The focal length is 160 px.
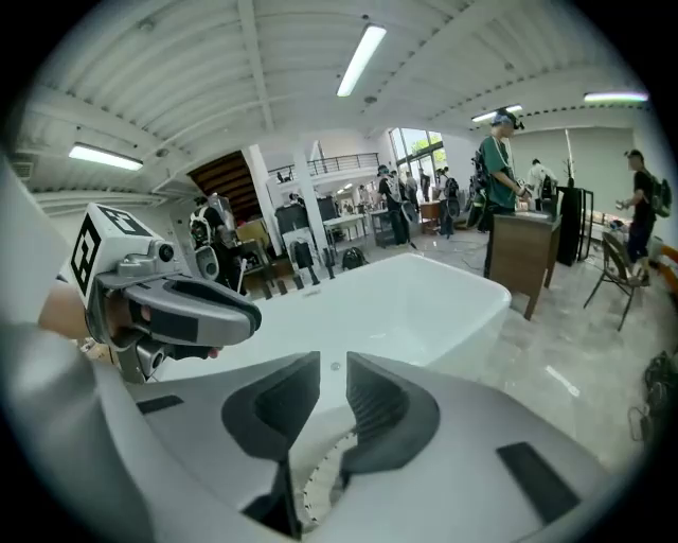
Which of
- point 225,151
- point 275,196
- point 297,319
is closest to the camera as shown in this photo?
point 297,319

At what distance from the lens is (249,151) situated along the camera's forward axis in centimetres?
239.7

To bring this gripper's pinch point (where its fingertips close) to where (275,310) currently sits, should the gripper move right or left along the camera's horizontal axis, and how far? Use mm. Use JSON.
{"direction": "left", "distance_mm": 334}

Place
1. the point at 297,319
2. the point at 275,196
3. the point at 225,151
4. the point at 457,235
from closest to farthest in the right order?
the point at 297,319
the point at 225,151
the point at 457,235
the point at 275,196

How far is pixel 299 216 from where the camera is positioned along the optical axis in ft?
9.977

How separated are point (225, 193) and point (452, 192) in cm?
522.4

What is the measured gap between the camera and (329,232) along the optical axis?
3031 millimetres

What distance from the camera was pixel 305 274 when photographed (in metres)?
2.733

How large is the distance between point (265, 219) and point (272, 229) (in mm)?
261

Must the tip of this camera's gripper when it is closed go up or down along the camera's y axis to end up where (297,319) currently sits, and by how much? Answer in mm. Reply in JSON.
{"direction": "down", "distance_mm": 216}

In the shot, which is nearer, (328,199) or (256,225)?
(256,225)

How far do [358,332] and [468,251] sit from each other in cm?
240.8

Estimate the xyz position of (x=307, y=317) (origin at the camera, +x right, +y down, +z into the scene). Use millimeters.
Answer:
(-162, 257, 919)

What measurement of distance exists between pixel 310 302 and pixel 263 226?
7.963 ft

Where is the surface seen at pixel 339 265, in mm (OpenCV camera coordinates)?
(79, -156, 2893)

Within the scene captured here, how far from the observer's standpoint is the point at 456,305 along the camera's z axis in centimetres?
65.0

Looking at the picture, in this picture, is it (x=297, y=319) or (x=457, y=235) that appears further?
(x=457, y=235)

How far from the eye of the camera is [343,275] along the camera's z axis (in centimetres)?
95.4

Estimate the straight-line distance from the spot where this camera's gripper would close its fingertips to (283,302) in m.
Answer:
0.834

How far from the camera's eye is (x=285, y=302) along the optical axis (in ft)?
2.897

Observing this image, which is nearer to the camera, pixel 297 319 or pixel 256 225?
pixel 297 319

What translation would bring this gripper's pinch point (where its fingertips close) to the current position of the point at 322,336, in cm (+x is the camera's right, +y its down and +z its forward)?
(-7.1, 33.4, 84.2)

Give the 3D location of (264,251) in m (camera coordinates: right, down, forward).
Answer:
(-1.314, -0.415, 2.806)

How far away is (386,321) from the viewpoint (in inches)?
39.37

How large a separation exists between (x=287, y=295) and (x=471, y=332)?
842 millimetres

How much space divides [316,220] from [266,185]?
189.1cm

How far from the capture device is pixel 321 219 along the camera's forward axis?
3.111 m
